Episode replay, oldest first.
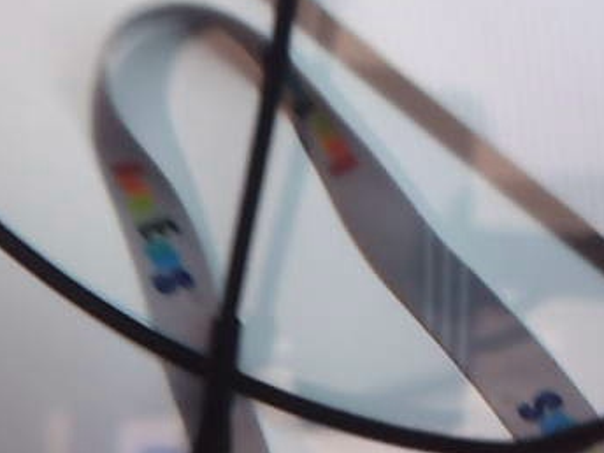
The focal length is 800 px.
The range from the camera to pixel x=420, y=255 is 15.0 cm.
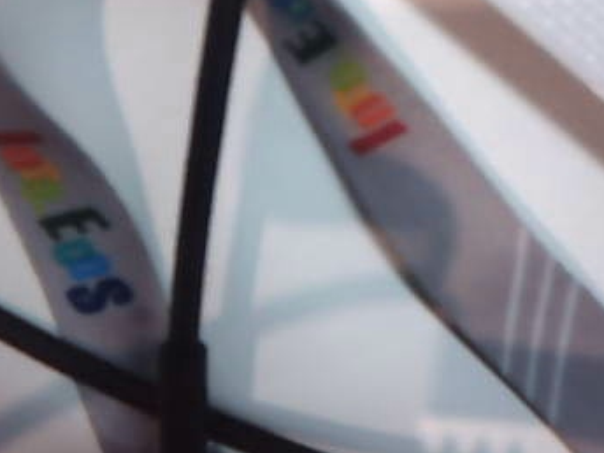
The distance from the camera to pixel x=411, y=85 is 9.2 cm.
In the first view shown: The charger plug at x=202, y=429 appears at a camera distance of 15.0 cm.
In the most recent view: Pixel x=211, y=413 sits 10.4 cm from the camera.
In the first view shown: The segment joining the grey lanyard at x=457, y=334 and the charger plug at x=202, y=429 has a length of 5.0 cm.
